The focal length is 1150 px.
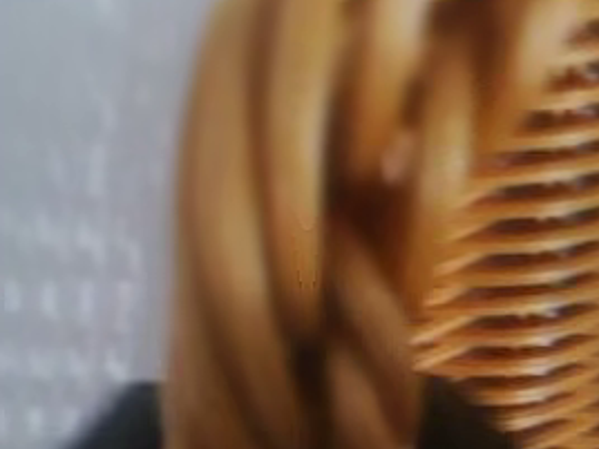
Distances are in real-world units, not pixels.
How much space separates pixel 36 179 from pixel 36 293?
0.055ft

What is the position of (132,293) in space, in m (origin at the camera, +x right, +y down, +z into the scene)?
(-0.023, 0.010, 0.162)

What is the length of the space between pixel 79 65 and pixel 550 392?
0.08m

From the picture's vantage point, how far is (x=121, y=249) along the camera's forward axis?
0.16 metres

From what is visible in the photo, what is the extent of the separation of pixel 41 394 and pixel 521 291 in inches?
2.73

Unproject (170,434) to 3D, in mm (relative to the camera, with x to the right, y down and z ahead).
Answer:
(-12, 19, 107)

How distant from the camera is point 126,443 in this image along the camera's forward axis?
0.10 meters

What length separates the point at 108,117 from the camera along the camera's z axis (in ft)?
0.49

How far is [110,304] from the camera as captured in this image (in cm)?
16.2

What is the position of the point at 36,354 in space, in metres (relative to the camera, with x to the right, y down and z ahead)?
(-0.037, 0.018, 0.162)

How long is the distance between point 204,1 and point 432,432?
2.65 inches

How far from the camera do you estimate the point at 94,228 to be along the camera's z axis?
0.513ft

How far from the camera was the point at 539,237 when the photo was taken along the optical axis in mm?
155

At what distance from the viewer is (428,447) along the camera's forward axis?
0.10m

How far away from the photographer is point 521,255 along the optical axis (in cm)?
15.5

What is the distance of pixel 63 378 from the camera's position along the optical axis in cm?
16.5
